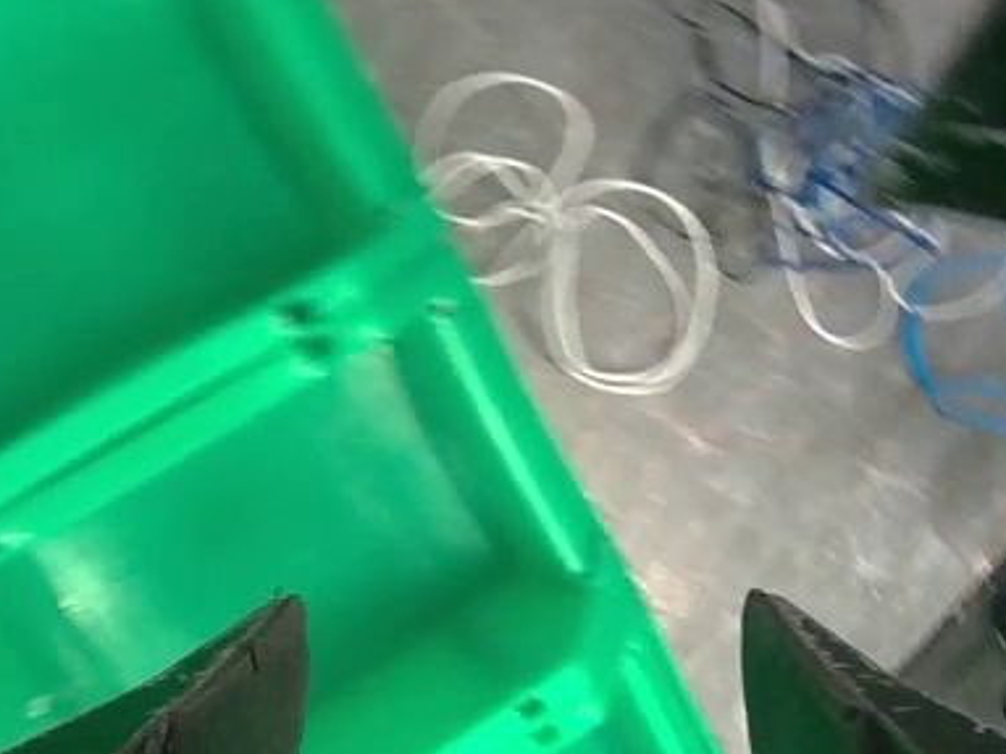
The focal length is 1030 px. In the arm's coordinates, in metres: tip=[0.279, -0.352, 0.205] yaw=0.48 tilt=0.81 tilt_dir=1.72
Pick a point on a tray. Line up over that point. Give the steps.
Tray: at (74, 245)
Where the gripper would land: (329, 479)
Error right in the picture ~ -0.072 m
Error up in the picture ~ 0.070 m
Picture right, in the arm's axes = (cos(yaw), sin(yaw)) = (cos(0.48), sin(0.48)) = (0.887, 0.462)
Picture up, in the arm's axes = (-sin(yaw), cos(yaw)) = (-0.462, 0.887)
Move = error right * picture right + error up * picture up = -0.072 * (0.887, 0.462) + 0.070 * (-0.462, 0.887) = (-0.096, 0.029) m
New position = tip + move = (0.279, -0.352) + (-0.096, 0.029) = (0.183, -0.323) m
Distance to move = sqrt((-0.096)**2 + 0.029**2) = 0.100 m
Lined up before moving (within 0.02 m)? 0.100 >= 0.02, so no
